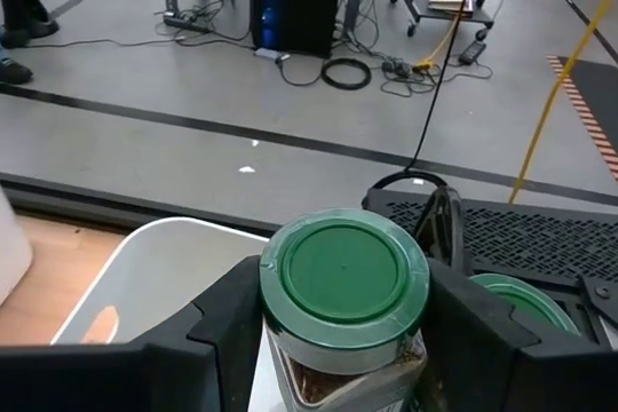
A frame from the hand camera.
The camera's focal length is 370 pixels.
* **the green-lidded jar located at <345, 272> width, estimated (centimetres):** 4
* **the green-lidded jar located at <345, 272> z-depth (centimetres):** 9
